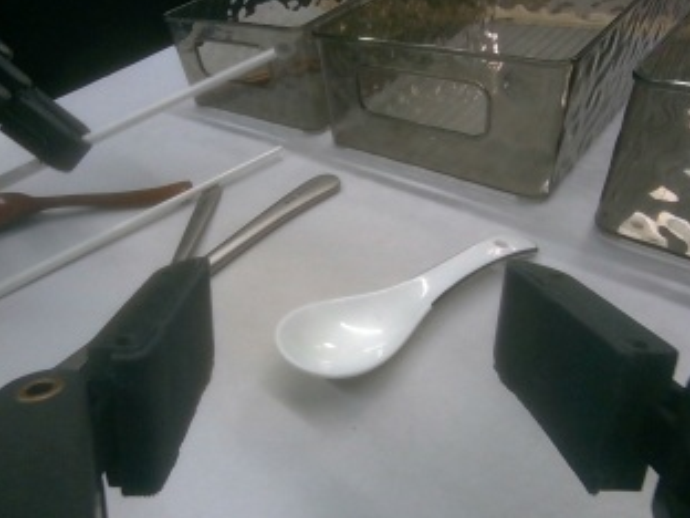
How far is the white ceramic spoon located at (374,317) from where the picture was taken? Reply in plain English. Answer: Estimated at 206 mm.
If I drew a straight line from the spot at (330,162) to the white ceramic spoon located at (374,317), how long would it be? Reply in plain English. Answer: It comes to 148 mm.
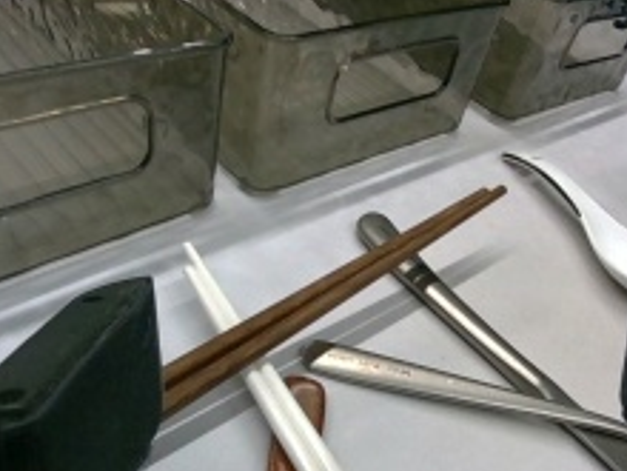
How far is the spot at (92,369) from where the picture was taken? Reply in plain English. Answer: Estimated at 74 mm.
If I drew a straight line from the spot at (511,281) to the spot at (223,52), how long would it be? Reply in plain English. Answer: It comes to 154 mm.
